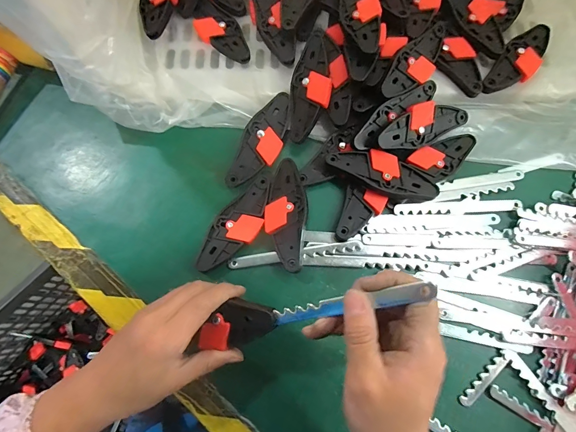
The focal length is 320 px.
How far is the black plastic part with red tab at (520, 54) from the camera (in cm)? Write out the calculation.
Edges: (540, 24), (495, 92)
True size ~ 10.3 cm
Size in pixels = sqrt((540 - 495)**2 + (92 - 24)**2) = 82 px
Depth = focal length * true size / size in pixels = 320 * 10.3 / 82 = 40.2 cm
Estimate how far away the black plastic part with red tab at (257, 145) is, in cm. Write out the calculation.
Edges: (281, 92), (246, 182)
True size ~ 11.3 cm
Size in pixels = sqrt((281 - 246)**2 + (182 - 92)**2) = 97 px
Depth = focal length * true size / size in pixels = 320 * 11.3 / 97 = 37.3 cm
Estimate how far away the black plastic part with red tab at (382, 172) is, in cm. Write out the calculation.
Edges: (334, 152), (434, 198)
True size ~ 12.5 cm
Size in pixels = sqrt((434 - 334)**2 + (198 - 152)**2) = 110 px
Depth = focal length * true size / size in pixels = 320 * 12.5 / 110 = 36.4 cm
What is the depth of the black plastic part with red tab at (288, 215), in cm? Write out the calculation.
Edges: (291, 159), (280, 261)
True size ~ 11.4 cm
Size in pixels = sqrt((291 - 280)**2 + (261 - 159)**2) = 103 px
Depth = focal length * true size / size in pixels = 320 * 11.4 / 103 = 35.4 cm
